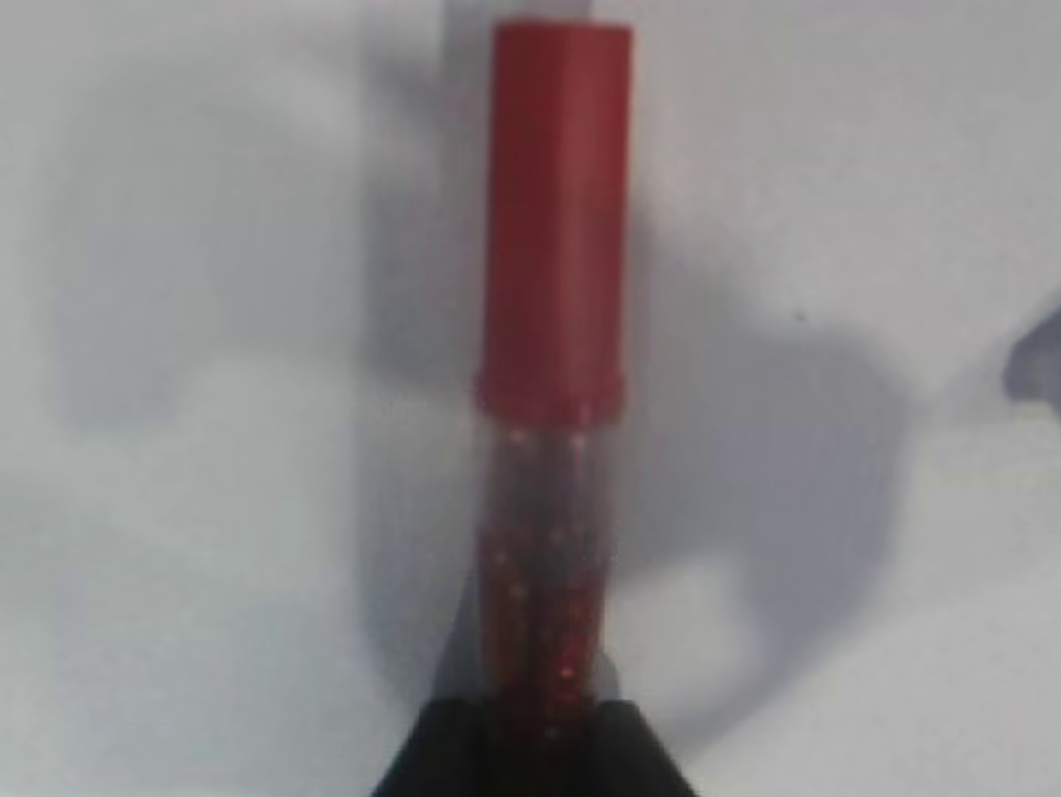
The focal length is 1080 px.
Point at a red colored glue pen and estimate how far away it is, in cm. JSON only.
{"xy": [550, 376], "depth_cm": 9.8}
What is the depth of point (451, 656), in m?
0.12
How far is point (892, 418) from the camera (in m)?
0.11
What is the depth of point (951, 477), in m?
0.12
